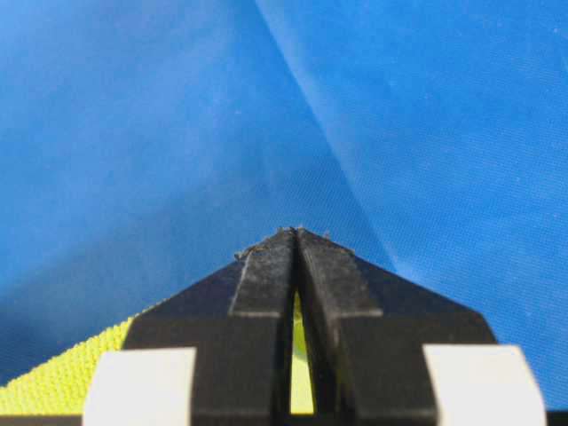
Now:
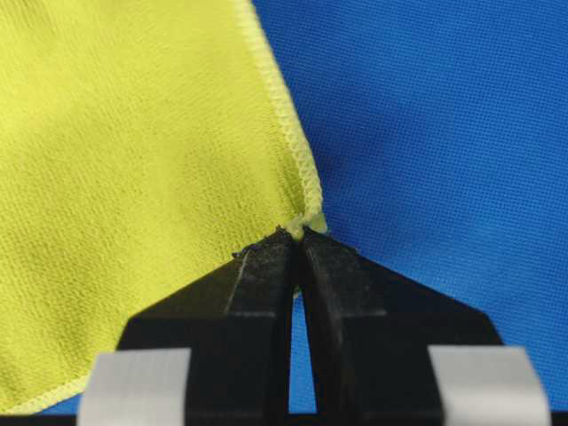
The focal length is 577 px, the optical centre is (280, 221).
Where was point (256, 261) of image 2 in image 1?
on the gripper
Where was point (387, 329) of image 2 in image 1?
on the gripper
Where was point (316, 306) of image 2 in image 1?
on the gripper
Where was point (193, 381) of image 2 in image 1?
on the gripper
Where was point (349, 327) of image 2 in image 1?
on the gripper
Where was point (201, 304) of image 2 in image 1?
on the gripper
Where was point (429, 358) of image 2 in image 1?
on the gripper
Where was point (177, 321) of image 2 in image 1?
on the gripper
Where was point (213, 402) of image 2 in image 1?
on the gripper
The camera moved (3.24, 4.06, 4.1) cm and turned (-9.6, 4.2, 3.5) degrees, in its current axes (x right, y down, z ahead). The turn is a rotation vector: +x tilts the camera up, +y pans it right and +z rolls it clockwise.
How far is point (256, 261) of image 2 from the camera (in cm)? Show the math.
Match in image 1: it moves with the camera, so can't triangulate
Depth by eye ≈ 12.0 cm
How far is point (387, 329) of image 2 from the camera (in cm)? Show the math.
Match in image 1: it moves with the camera, so can't triangulate
Depth by eye ≈ 8.3 cm
